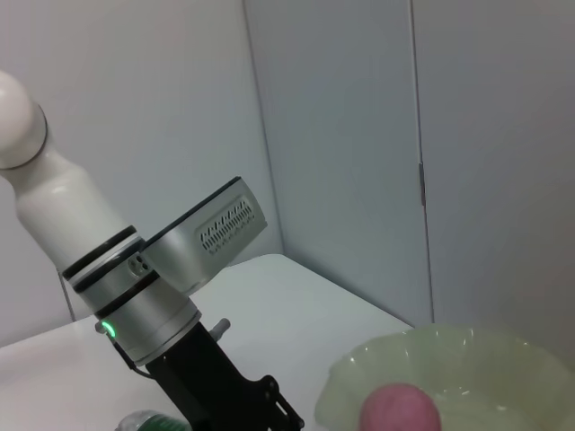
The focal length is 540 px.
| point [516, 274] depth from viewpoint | 0.490 m |
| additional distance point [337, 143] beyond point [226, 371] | 0.299 m |
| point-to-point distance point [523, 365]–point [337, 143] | 0.339 m |
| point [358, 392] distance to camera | 0.501 m |
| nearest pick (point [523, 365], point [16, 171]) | point [16, 171] |
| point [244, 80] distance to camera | 0.855 m |
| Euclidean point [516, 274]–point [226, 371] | 0.272 m |
